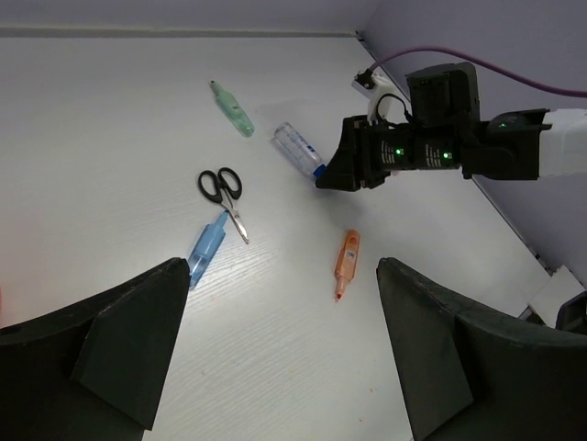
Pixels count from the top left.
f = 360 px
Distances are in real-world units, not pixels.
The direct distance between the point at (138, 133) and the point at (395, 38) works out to 68.2 centimetres.
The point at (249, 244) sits 46.3 centimetres from the camera.
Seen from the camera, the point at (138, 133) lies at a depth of 47.8 centimetres.
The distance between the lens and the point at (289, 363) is 40.7 centimetres.
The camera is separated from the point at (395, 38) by 86.5 centimetres.
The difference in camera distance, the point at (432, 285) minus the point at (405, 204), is -52.5 centimetres.
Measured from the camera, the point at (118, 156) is 44.9 centimetres away.
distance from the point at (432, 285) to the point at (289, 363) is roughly 33.2 centimetres
